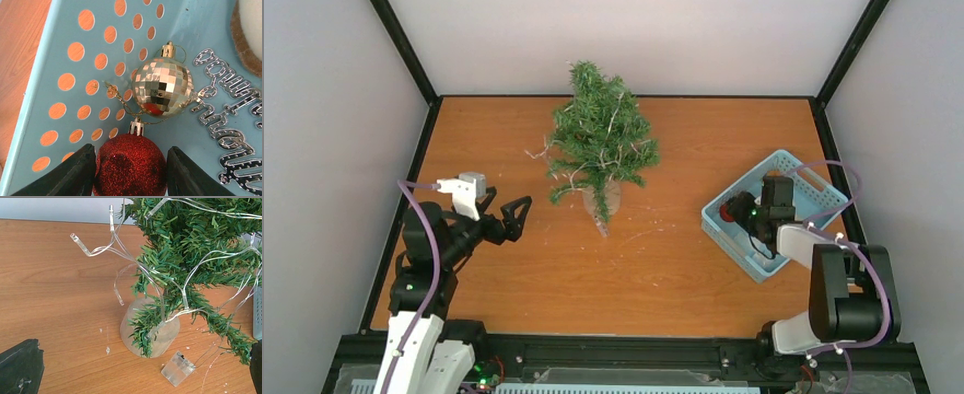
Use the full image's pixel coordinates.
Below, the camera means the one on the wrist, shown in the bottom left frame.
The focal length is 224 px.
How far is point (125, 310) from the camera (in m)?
0.433
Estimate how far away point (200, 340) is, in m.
0.438
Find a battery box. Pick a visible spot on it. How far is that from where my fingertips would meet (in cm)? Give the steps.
Where the fingertips would meet: pixel (146, 354), depth ≈ 9.5 cm
Battery box: pixel (178, 368), depth ≈ 31.8 cm
Ahead = object depth - fingertip depth = 31.8 - 9.5 = 22.3 cm
Right of the fingertips ≈ 4.8 cm
Down from the fingertips ≈ 10.2 cm
Straight-line distance = √(ahead² + right² + down²) = √(22.3² + 4.8² + 10.2²) = 25.0 cm
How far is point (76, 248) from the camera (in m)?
0.523
